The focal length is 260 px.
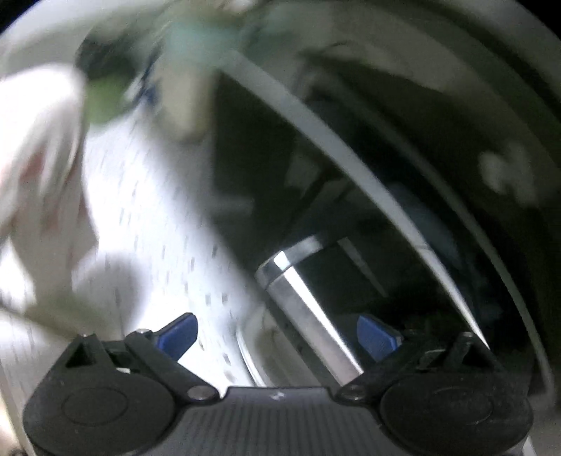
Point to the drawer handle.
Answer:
(309, 308)

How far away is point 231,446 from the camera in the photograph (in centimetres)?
4.1

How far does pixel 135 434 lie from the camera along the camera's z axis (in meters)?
0.04

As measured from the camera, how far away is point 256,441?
1.68 inches

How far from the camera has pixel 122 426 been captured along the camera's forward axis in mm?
41

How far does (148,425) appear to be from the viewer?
0.04m

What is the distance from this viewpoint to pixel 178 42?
448mm
